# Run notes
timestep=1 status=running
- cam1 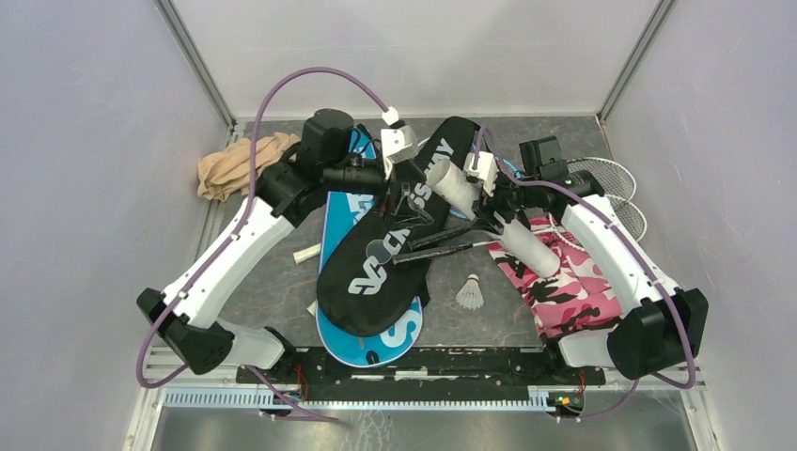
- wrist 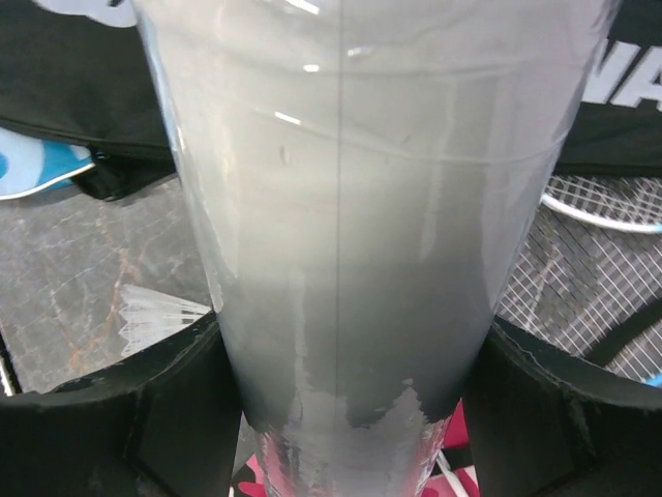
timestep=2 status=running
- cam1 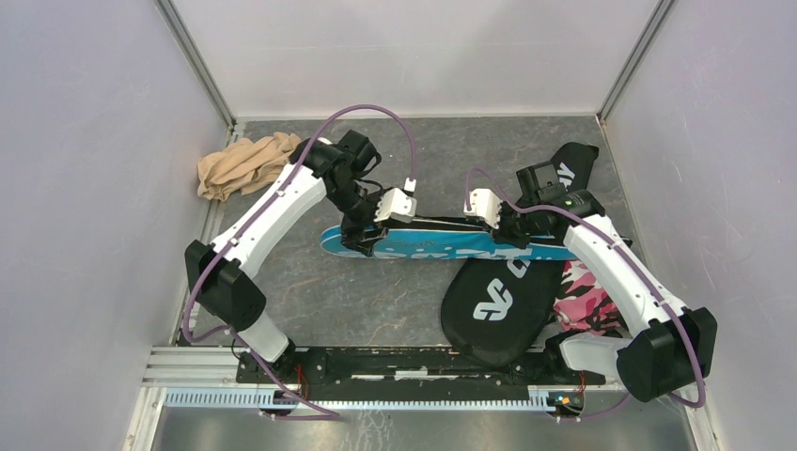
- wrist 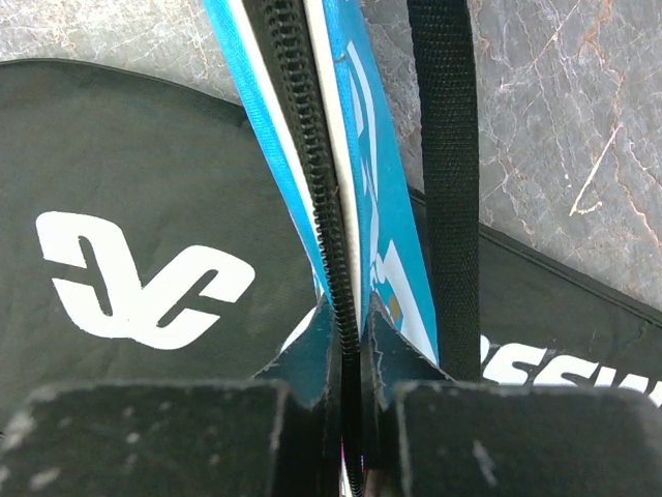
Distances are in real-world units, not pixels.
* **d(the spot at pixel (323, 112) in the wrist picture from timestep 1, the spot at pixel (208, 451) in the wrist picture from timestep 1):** 3 inches.
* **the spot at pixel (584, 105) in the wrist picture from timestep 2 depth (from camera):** 11 inches.
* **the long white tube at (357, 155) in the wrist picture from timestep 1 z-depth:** 2 inches.
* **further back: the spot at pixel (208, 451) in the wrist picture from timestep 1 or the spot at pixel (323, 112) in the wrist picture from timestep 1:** The spot at pixel (208, 451) in the wrist picture from timestep 1.
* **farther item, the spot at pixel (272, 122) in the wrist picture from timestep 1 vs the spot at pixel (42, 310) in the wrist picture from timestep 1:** The spot at pixel (42, 310) in the wrist picture from timestep 1.
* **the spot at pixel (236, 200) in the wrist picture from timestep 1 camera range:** 3 inches.
